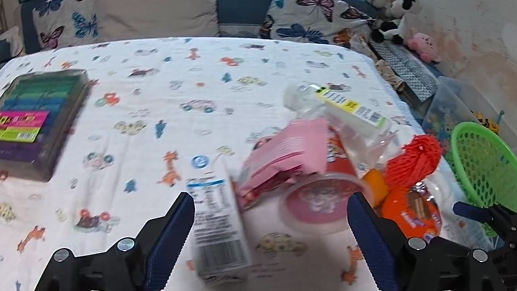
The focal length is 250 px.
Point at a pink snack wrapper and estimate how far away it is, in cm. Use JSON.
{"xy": [297, 152], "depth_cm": 19.0}
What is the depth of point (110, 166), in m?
0.255
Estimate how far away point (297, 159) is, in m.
0.187
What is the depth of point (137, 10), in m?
0.878
